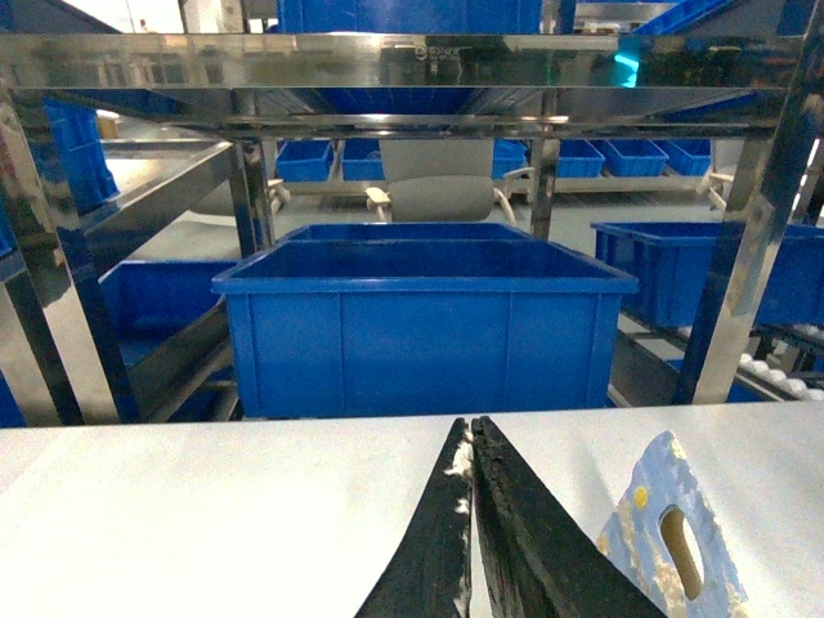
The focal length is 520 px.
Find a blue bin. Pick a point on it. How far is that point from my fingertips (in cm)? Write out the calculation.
Where the fingertips would meet: pixel (473, 437), depth ~ 10.0 cm
Blue bin: pixel (348, 327), depth ~ 58.3 cm
Ahead = object depth - fingertip depth = 58.3 - 10.0 = 48.3 cm
Right of the fingertips ~ -9.9 cm
Down from the fingertips ~ -1.5 cm
Straight-line distance = sqrt(ahead**2 + right**2 + down**2) = sqrt(48.3**2 + (-9.9)**2 + (-1.5)**2) = 49.3 cm
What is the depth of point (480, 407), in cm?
62.6
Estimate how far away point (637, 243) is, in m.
1.039
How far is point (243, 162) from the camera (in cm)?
110.1
